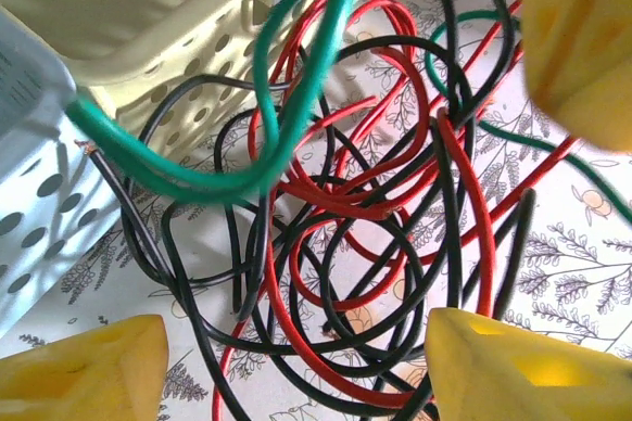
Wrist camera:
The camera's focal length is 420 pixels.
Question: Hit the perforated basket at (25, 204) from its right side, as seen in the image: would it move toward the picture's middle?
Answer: No.

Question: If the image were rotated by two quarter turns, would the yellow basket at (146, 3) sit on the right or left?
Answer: Right.

